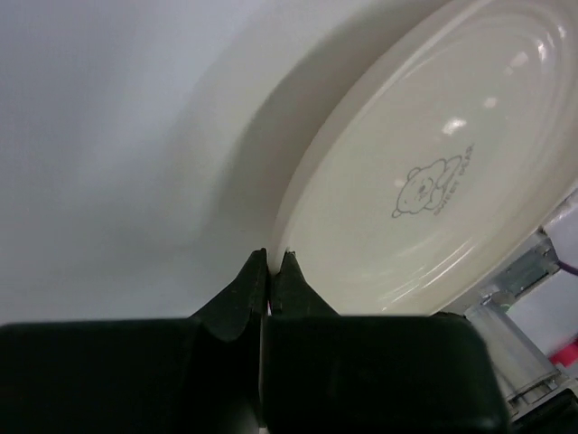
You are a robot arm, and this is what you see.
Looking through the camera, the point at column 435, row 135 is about 155 mm away.
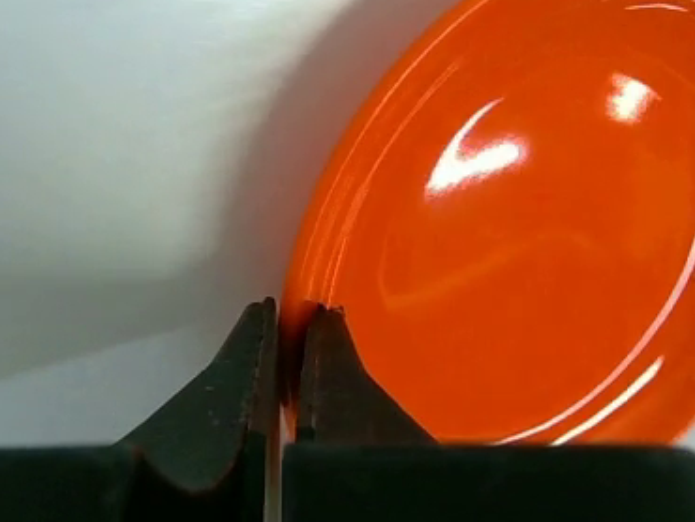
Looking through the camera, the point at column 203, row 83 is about 130 mm away.
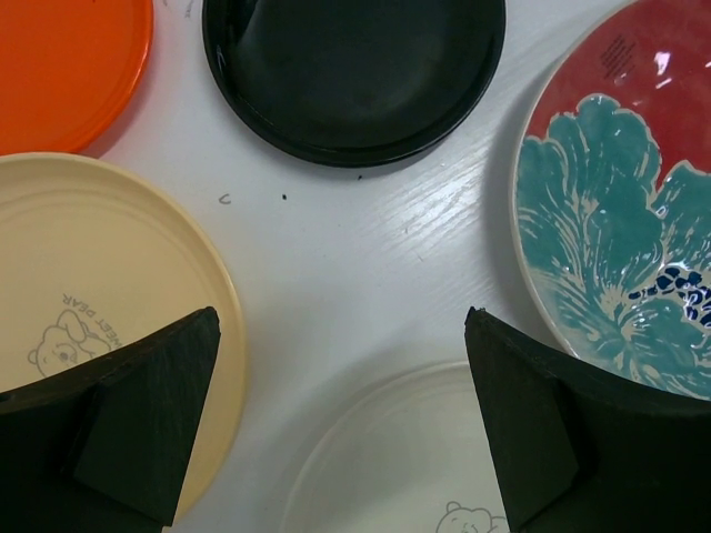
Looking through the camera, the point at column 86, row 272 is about 229 mm away.
